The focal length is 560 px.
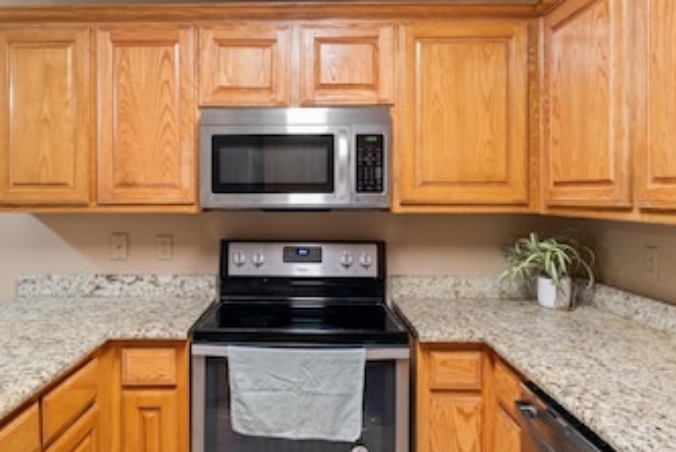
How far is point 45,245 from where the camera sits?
249 centimetres

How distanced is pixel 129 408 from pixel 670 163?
181 centimetres

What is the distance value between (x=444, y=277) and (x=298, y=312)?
2.29ft

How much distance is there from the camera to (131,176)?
2163 millimetres

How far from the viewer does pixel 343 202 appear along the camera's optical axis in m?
2.16

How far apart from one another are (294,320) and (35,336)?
35.2 inches

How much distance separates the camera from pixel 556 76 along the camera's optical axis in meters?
2.08

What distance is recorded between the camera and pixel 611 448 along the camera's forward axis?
1266mm

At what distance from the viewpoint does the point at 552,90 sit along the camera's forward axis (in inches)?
83.5

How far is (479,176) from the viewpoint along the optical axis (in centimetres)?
223

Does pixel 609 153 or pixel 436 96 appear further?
pixel 436 96

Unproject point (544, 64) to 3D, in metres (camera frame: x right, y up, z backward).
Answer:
(0.78, 0.62, -2.17)

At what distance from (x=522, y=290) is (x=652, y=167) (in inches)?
43.5

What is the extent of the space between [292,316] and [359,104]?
87cm

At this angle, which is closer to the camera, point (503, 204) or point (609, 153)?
point (609, 153)

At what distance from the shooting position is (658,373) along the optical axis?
1.52 m

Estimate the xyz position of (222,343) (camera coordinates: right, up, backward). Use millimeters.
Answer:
(-400, -395, -1916)

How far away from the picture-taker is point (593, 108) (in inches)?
72.1

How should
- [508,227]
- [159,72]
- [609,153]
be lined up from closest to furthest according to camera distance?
[609,153], [159,72], [508,227]

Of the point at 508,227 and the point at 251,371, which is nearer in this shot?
the point at 251,371

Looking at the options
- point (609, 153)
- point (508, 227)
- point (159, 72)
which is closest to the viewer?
point (609, 153)

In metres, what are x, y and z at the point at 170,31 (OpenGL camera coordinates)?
(-0.67, 0.77, -2.12)

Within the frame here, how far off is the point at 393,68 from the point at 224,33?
0.68 meters
